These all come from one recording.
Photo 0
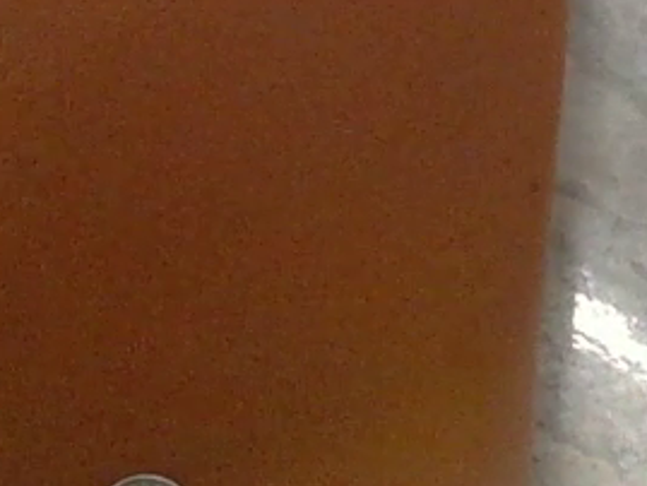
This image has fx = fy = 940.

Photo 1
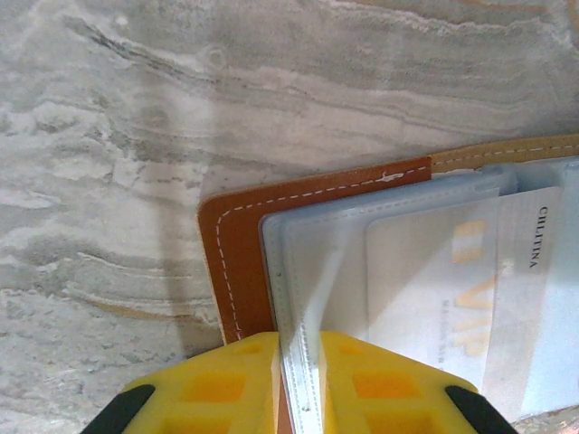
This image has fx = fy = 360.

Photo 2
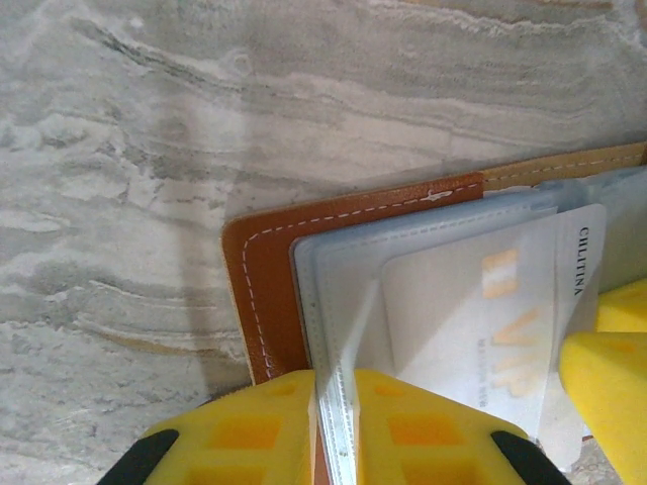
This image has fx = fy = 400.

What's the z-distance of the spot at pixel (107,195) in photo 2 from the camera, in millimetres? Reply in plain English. Relative to the camera, the spot at pixel (107,195) in photo 2 sits at a depth of 71 millimetres.
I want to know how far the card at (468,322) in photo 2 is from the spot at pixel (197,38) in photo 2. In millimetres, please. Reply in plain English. distance from the card at (468,322) in photo 2 to the spot at pixel (197,38) in photo 2 is roughly 80 millimetres
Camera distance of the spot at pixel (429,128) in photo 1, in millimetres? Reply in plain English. The spot at pixel (429,128) in photo 1 lies at roughly 88 millimetres from the camera.
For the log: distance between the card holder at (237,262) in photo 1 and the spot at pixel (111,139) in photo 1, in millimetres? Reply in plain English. As the crow flies, the card holder at (237,262) in photo 1 to the spot at pixel (111,139) in photo 1 is 37 millimetres.
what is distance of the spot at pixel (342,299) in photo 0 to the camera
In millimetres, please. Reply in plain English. The distance between the lens and the spot at pixel (342,299) in photo 0 is 85 millimetres.
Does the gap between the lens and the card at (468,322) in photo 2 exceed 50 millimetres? yes
